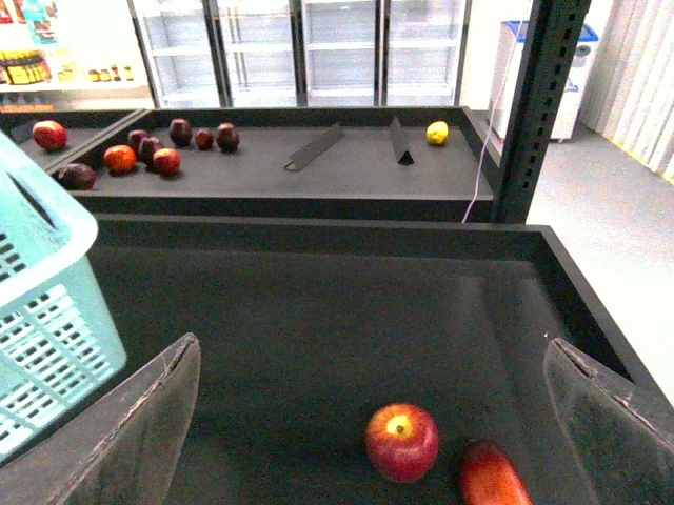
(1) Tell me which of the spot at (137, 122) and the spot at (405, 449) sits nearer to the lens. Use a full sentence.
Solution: Checking the spot at (137, 122) against the spot at (405, 449), the one with less depth is the spot at (405, 449).
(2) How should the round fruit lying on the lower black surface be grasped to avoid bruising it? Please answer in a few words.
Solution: Gently, around its sides
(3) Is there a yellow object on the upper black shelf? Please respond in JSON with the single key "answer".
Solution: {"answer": "yes"}
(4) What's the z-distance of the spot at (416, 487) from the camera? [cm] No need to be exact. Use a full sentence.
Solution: The spot at (416, 487) lies at roughly 45 cm from the camera.
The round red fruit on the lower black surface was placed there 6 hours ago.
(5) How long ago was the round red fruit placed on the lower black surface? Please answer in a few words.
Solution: 6 hours ago
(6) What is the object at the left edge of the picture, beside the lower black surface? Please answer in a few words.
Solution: A pale green perforated plastic basket
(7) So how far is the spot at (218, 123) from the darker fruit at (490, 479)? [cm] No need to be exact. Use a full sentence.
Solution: The real-world distance between the spot at (218, 123) and the darker fruit at (490, 479) is approximately 144 cm.
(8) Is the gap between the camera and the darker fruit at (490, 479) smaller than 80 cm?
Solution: yes
